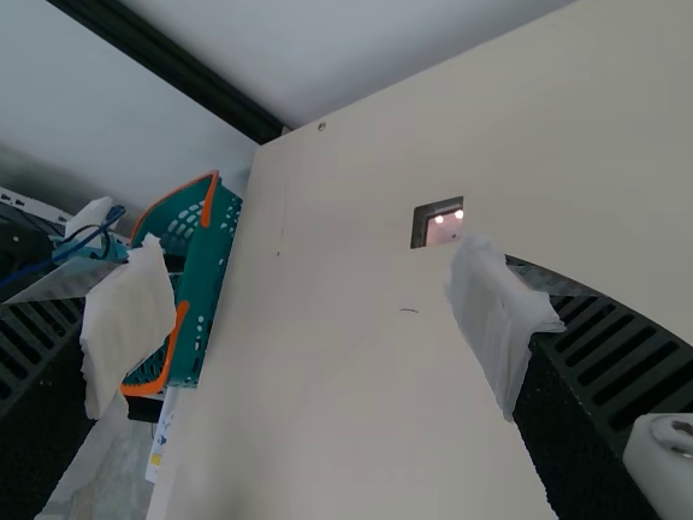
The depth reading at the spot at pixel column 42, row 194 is 128 centimetres.
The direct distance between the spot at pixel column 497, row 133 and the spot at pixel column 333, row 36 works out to 28 centimetres.
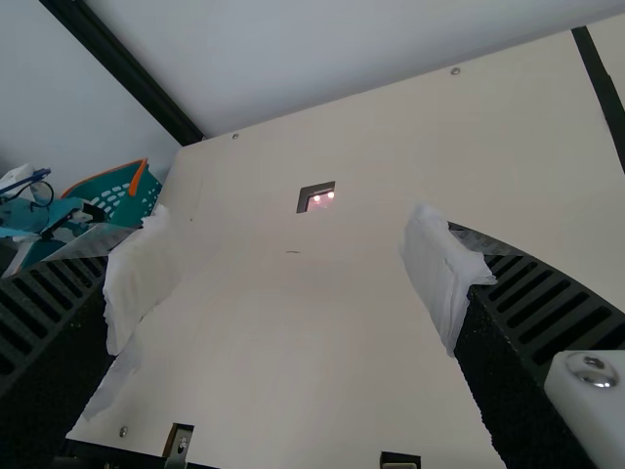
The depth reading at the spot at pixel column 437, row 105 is 58 centimetres.
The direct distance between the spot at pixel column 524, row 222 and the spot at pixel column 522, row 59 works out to 28 centimetres.
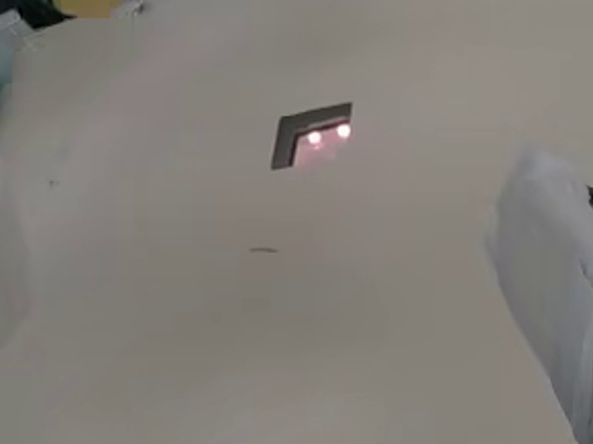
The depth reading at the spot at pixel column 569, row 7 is 54 centimetres.
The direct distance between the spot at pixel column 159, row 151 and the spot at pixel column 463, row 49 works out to 26 centimetres.
